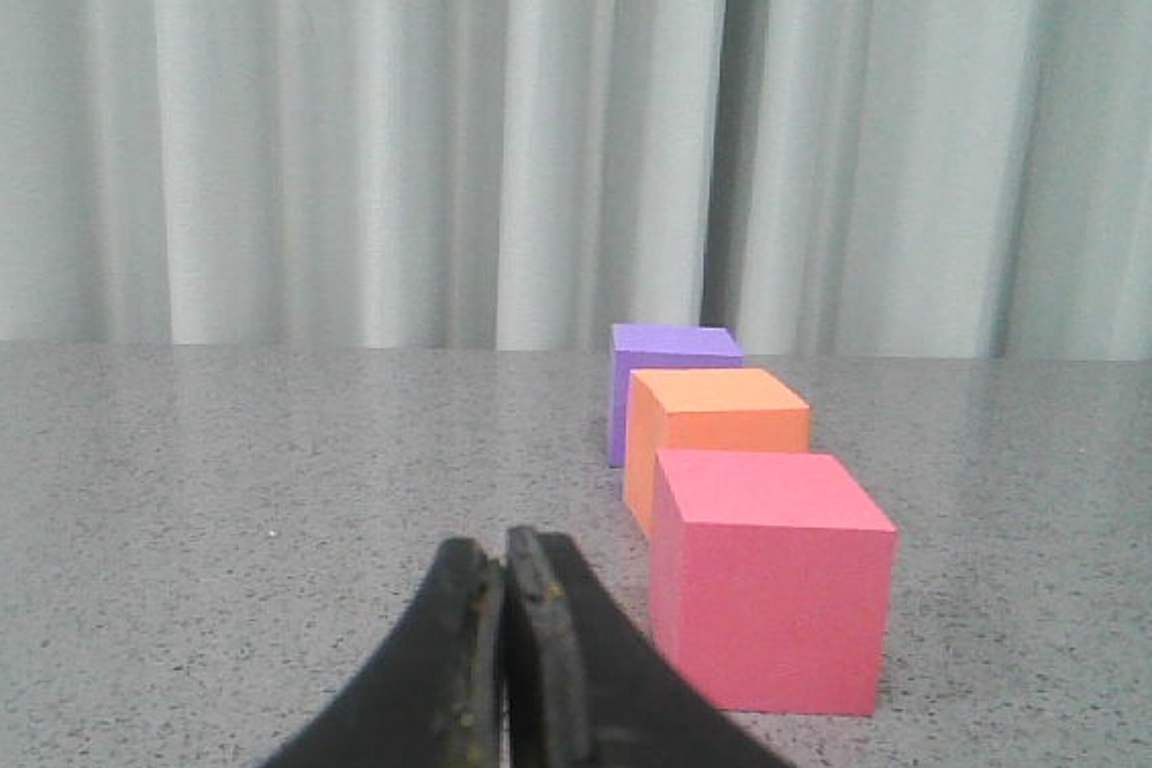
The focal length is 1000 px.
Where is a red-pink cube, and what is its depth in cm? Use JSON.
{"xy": [773, 546], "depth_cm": 28.4}
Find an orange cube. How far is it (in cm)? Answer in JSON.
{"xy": [684, 408], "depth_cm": 38.5}
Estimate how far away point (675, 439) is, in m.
0.384
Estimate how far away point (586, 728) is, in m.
0.072
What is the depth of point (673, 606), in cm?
30.1
